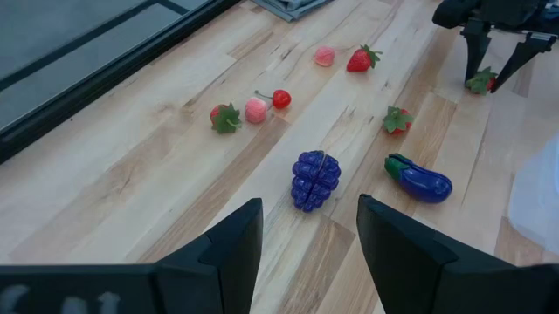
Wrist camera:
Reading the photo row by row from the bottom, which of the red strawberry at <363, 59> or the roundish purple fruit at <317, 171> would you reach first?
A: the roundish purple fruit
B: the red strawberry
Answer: A
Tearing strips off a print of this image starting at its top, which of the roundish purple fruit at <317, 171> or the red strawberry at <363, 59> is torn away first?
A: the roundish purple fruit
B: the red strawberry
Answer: B
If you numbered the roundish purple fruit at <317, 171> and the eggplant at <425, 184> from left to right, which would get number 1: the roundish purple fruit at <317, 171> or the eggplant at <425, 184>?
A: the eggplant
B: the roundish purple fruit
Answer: B
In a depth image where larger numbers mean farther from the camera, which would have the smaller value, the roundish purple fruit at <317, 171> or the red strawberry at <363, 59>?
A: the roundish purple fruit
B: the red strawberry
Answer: A
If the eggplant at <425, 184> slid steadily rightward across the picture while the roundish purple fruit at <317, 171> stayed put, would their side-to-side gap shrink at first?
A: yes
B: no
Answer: B
